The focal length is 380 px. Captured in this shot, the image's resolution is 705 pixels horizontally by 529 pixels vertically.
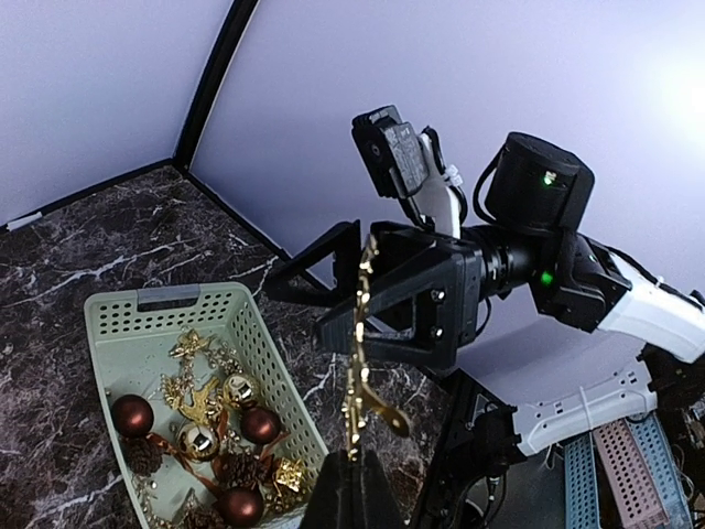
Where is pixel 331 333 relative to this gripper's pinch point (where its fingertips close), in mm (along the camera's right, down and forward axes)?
(-8, -22, 86)

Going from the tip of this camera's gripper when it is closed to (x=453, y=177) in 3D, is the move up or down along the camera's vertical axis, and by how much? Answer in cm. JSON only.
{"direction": "up", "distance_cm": 10.6}

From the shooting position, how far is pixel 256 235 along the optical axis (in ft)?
2.348

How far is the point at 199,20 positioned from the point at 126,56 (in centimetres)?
14.9

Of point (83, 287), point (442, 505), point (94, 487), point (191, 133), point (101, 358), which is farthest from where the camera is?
point (191, 133)

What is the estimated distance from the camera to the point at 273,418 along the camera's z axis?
412mm

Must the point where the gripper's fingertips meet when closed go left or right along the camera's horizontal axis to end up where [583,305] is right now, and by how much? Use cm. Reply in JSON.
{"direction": "right", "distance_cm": 18.2}

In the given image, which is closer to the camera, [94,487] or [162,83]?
[94,487]

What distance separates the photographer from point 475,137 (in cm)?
51.9

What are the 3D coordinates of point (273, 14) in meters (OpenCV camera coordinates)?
(-0.122, -0.439, 0.554)

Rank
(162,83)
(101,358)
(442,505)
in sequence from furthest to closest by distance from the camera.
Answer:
1. (162,83)
2. (442,505)
3. (101,358)

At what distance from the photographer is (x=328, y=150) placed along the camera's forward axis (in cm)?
63.0

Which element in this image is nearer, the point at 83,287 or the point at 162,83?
the point at 83,287

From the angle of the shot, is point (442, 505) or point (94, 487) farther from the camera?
point (442, 505)

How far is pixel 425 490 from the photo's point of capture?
1.586 ft

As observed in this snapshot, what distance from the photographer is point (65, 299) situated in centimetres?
40.1

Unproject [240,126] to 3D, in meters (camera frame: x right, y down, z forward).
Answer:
(-0.199, -0.271, 0.681)

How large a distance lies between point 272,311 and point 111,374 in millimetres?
268

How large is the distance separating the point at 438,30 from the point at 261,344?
1.642 ft

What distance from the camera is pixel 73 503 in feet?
0.855

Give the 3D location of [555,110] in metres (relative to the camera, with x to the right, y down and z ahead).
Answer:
(0.302, -0.221, 0.449)

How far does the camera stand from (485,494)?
0.509 meters

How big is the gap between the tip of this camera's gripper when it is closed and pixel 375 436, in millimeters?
467

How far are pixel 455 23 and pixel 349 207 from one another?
1.172ft

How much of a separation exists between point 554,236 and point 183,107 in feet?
2.239

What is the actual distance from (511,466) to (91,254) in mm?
794

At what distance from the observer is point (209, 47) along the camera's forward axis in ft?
1.926
